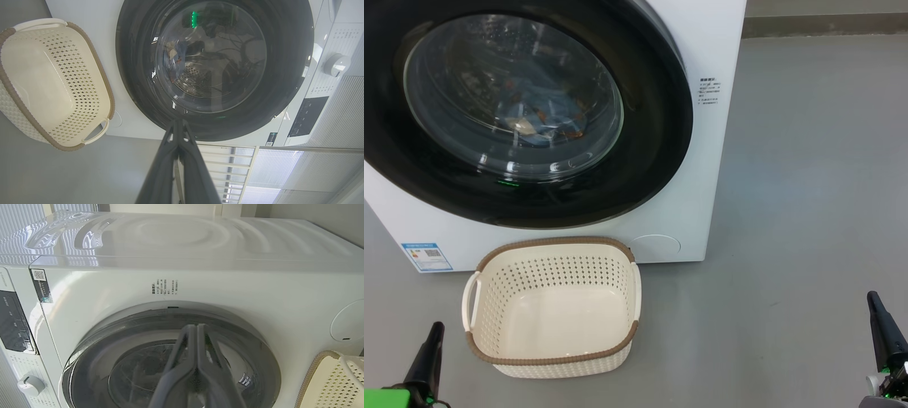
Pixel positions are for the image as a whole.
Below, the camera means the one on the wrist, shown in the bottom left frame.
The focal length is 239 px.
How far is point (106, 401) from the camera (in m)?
0.544
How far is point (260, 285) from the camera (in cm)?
42.3
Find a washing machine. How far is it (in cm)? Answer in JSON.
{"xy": [218, 274], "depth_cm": 40.3}
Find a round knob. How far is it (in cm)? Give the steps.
Pixel: (30, 385)
Edges: (22, 376), (40, 393)
Apparent size = sqrt((40 - 22)^2 + (393 - 376)^2) = 25 px
Physical size: about 5.2 cm
Depth = focal length * physical size / apparent size = 239 * 5.2 / 25 = 49.7 cm
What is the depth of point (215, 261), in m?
0.421
